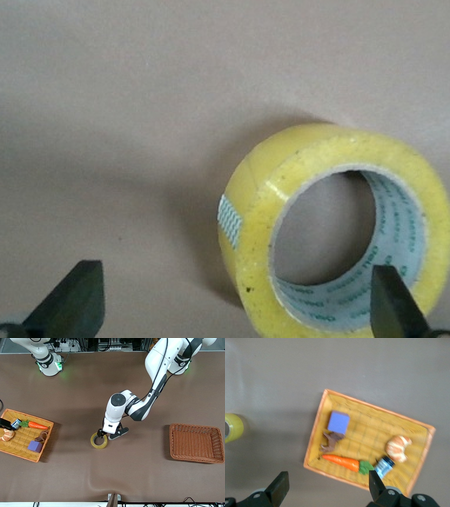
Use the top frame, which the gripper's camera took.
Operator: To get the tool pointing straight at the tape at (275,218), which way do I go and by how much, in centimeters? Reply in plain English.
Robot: 1.4 centimetres right and 1.6 centimetres up, then it's aligned.
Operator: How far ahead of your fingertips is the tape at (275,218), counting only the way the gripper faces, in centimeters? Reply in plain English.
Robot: 3.3 centimetres or so.
